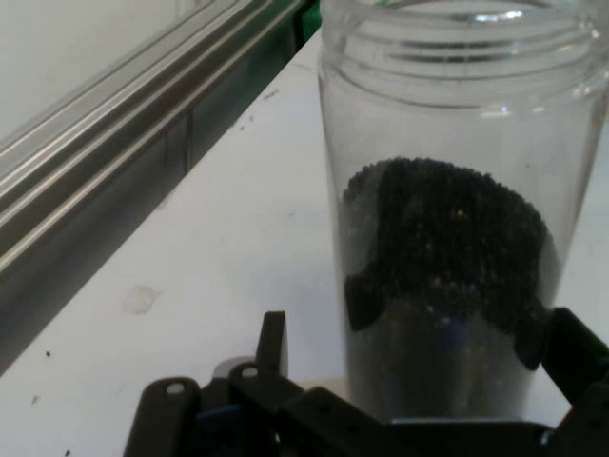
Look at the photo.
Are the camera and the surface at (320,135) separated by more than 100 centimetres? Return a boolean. false
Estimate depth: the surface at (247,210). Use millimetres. 369 millimetres
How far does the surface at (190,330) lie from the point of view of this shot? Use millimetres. 295 millimetres
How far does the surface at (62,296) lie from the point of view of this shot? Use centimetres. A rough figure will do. 61 centimetres
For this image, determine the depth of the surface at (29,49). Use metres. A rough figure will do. 0.52 metres
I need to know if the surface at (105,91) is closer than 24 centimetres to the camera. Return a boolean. false
